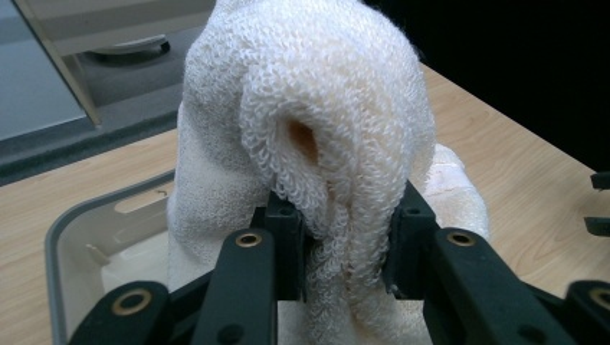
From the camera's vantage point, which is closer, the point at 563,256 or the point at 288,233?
the point at 288,233

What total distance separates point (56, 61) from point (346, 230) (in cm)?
145.5

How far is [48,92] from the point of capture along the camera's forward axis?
1.192m

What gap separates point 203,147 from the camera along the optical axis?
97mm

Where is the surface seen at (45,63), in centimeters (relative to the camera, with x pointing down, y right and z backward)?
(-39.6, -94.4, -112.4)

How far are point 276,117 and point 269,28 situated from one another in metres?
0.021

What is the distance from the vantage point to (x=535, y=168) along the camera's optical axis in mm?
492

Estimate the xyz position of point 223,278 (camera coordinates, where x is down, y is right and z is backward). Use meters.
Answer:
(0.020, -0.016, -0.060)

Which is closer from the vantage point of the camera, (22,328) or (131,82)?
(22,328)

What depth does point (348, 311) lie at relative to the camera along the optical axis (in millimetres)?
94

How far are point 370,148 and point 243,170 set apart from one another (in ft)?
0.136

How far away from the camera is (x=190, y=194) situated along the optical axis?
11.2 centimetres

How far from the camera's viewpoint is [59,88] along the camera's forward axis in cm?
120.3

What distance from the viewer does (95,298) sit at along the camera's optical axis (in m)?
0.320

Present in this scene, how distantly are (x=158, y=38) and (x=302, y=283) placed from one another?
6.549 ft

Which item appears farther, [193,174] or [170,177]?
[170,177]

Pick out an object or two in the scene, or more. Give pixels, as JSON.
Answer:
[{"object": "towel", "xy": [315, 137]}]

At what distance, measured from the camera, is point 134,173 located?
45.6 cm
